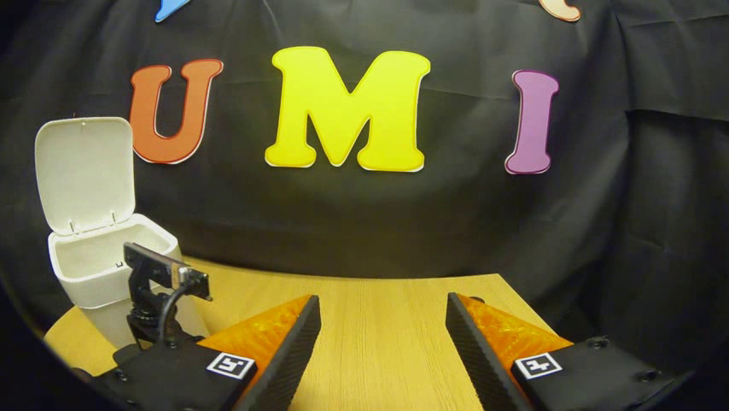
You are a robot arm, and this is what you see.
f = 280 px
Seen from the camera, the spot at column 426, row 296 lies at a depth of 0.638 m.
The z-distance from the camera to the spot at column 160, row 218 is 0.605 m.
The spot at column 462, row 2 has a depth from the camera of 0.474 m.
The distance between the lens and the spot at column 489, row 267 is 0.712 m.
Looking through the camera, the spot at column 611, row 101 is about 0.521 m away.
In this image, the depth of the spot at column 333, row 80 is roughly 0.528 m.
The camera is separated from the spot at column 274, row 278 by 0.673 m.
